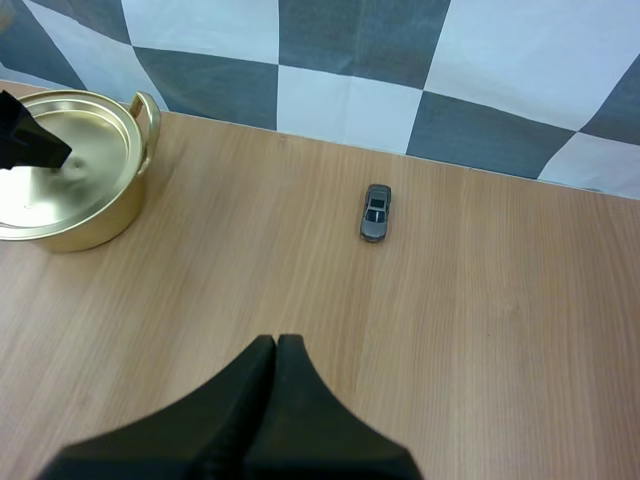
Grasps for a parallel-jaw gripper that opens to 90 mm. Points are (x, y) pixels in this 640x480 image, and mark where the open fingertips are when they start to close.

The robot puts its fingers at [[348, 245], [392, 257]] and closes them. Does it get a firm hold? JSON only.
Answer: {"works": false, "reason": "misses"}

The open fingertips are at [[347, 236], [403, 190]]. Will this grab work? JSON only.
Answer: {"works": false, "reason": "slips"}

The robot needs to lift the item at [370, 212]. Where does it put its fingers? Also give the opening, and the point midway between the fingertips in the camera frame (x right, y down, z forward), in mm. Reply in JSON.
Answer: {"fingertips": [[353, 211], [396, 219]], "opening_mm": 47, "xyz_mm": [56, -31, 416]}

